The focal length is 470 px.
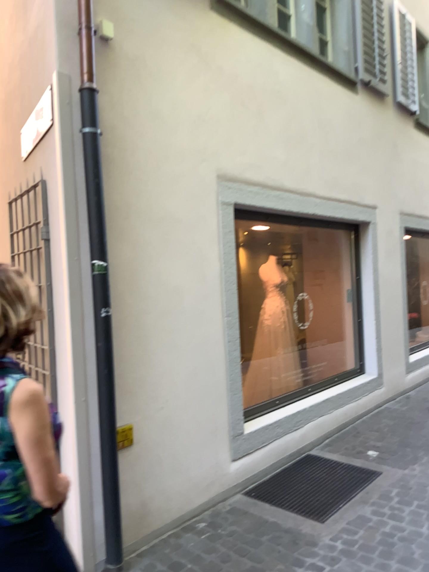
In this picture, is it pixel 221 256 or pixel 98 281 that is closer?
pixel 98 281

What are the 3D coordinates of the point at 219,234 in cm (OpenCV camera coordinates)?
(3, -35, 332)

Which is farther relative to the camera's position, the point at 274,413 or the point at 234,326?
the point at 274,413

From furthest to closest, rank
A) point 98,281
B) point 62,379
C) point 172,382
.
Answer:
1. point 172,382
2. point 62,379
3. point 98,281

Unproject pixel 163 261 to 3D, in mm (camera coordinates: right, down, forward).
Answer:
(-321, -140, 2893)

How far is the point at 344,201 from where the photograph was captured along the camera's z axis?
4.61 metres

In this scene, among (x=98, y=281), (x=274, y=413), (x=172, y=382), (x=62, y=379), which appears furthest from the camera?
(x=274, y=413)

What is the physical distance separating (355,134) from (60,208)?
11.5 ft

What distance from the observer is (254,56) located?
3668 mm

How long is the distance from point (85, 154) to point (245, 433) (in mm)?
2260

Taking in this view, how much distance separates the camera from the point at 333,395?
177 inches

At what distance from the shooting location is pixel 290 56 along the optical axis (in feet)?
13.3

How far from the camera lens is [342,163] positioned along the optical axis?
4645mm

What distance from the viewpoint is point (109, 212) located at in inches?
103

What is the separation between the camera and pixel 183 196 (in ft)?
10.0

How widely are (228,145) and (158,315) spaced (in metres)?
1.38

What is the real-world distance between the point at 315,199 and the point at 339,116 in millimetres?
1046

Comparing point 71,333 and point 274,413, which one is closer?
point 71,333

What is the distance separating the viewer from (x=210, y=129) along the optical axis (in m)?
3.26

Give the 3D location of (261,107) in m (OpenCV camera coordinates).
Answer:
(0.36, -1.40, 3.72)

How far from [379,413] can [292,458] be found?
1480 millimetres

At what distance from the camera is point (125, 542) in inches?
103

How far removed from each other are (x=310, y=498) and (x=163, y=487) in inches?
40.7
